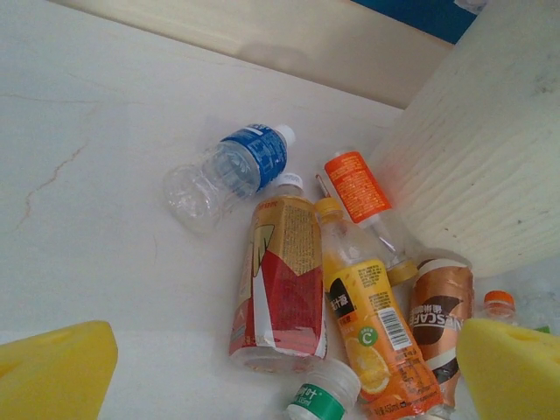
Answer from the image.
Operator: To check whether a tray fits between them, you run a ruler from the green label @ x=311, y=397 toward the orange juice bottle @ x=399, y=384. Which way in the picture does it point, right or left?
Robot: right
Operator: Which has fewer pixel columns between it and the image's left edge: the orange juice bottle @ x=399, y=384 or the green label @ x=311, y=397?
Robot: the green label
